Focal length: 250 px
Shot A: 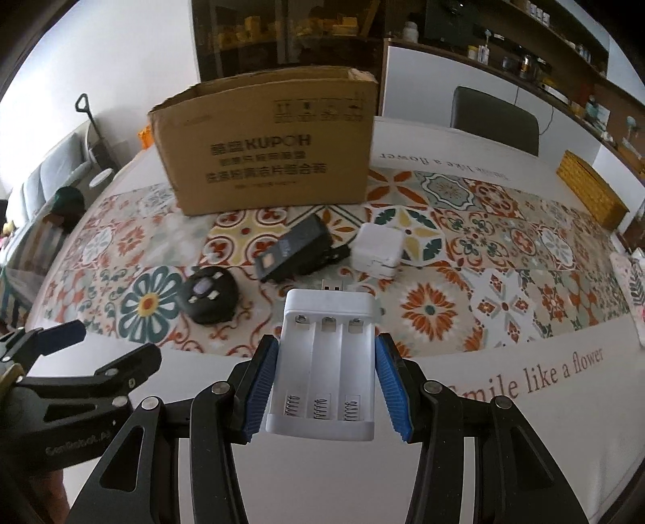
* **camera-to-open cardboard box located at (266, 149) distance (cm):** 22
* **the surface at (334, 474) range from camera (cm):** 13
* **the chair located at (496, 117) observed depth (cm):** 50
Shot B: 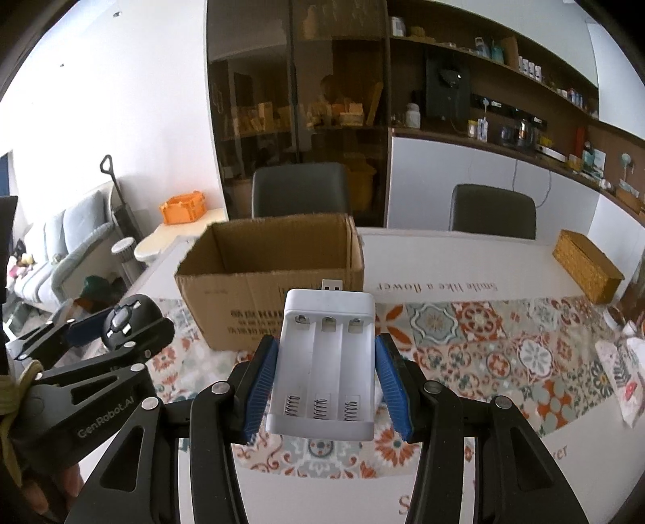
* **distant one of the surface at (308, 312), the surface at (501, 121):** surface at (501, 121)
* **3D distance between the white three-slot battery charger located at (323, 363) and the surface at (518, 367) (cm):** 37
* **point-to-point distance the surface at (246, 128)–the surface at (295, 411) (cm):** 129
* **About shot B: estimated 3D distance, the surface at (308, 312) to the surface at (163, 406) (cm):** 8
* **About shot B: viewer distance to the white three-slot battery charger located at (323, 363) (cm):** 11
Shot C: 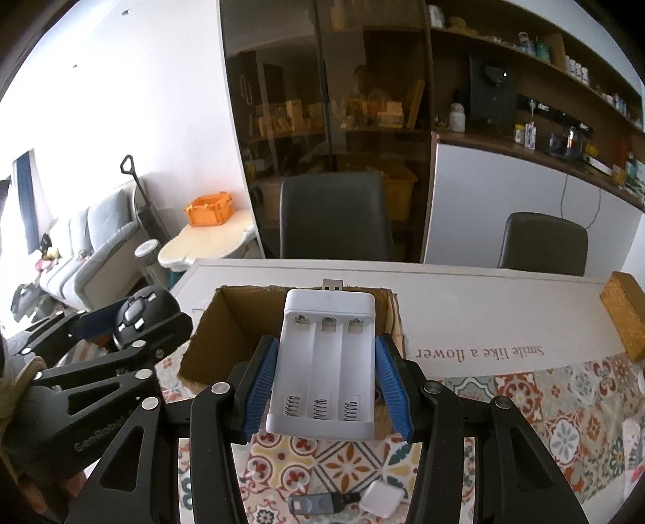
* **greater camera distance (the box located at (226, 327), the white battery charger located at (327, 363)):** box
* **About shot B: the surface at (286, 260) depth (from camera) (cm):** 42
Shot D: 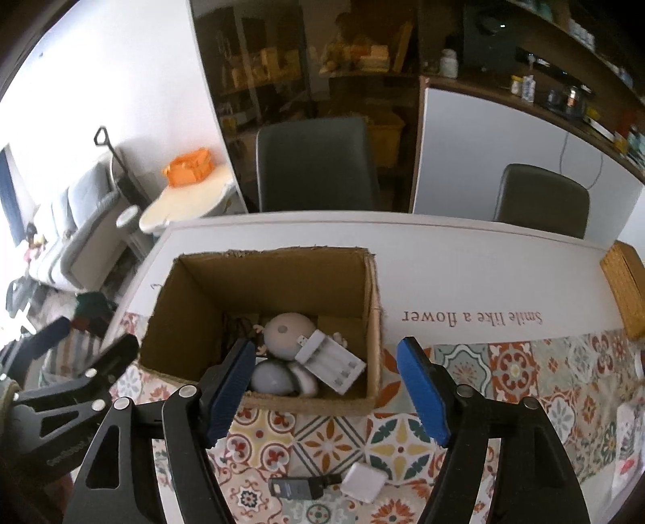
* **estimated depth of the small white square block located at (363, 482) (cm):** 20
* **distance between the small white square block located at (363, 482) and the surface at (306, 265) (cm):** 26
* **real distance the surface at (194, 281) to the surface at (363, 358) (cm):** 25
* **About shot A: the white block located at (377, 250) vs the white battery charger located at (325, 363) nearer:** white battery charger
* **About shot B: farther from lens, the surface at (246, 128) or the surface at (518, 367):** surface at (246, 128)
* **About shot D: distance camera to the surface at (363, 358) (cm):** 32
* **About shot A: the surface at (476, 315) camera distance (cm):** 20
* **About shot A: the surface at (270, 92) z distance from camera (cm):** 17
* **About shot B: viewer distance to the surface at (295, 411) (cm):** 10
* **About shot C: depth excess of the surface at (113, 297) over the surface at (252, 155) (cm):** 35
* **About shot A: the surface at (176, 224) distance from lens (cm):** 28
